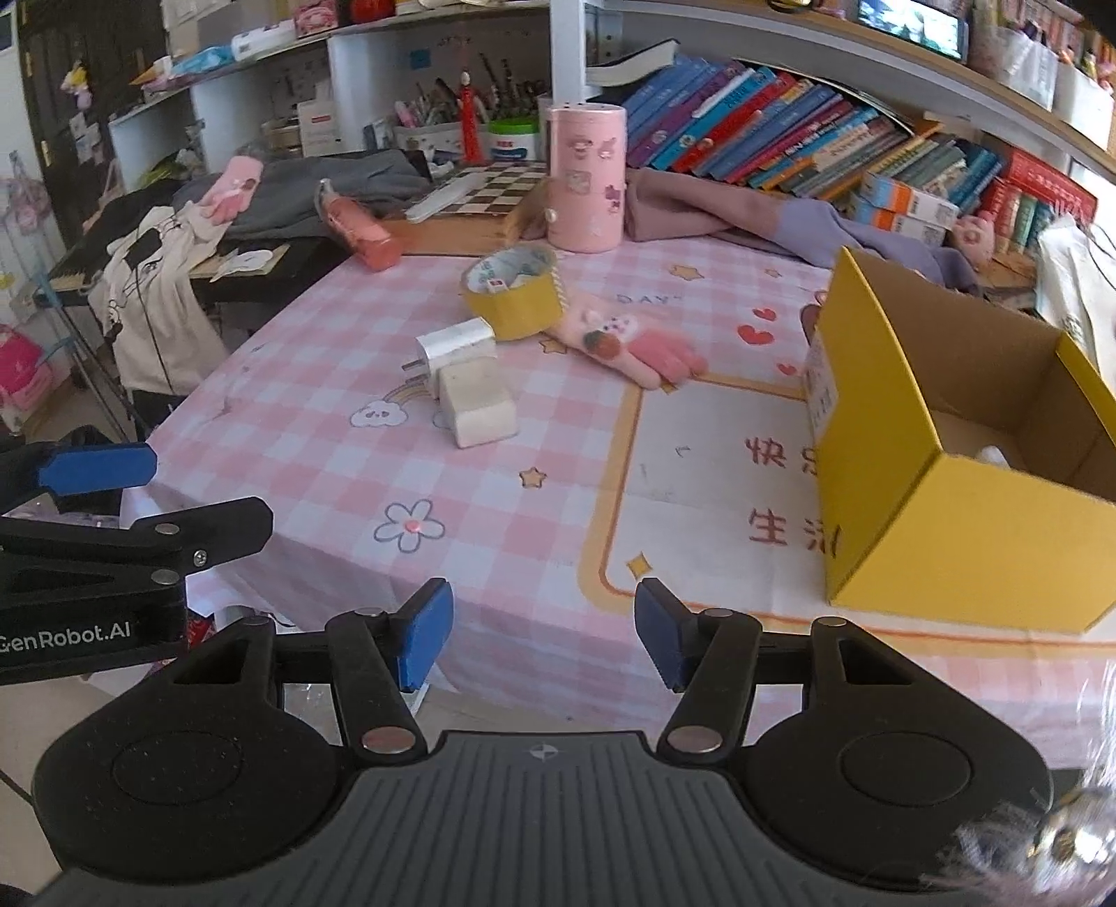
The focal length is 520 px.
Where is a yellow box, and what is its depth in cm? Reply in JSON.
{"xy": [908, 470], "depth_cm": 17.9}
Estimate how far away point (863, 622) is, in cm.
23.2
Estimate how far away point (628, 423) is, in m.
0.343
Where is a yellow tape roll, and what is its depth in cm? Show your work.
Location: (524, 310)
Opposite edges: (471, 309), (559, 276)
Size in pixels = √((559 − 471)² + (309 − 276)²) = 94 px
Physical size ≈ 7.3 cm
Depth = focal length × physical size / size in pixels = 520 × 7.3 / 94 = 40.4 cm
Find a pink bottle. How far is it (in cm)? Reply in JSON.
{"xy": [586, 133], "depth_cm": 44.1}
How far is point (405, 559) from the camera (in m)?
0.272
